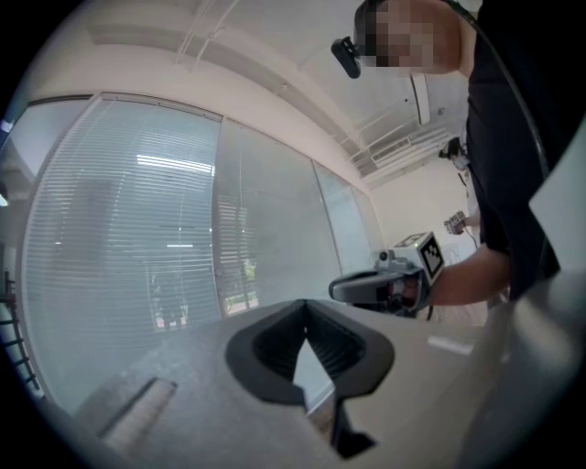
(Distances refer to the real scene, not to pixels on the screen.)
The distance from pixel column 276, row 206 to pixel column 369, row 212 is 213.5 cm.
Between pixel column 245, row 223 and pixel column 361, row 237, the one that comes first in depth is pixel column 245, row 223.
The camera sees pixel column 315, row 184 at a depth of 137.6 cm.
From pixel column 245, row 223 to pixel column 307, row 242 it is 47.9 cm.
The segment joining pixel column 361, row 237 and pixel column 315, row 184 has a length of 97.5 cm.
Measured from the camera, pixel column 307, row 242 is 103.3 cm away.
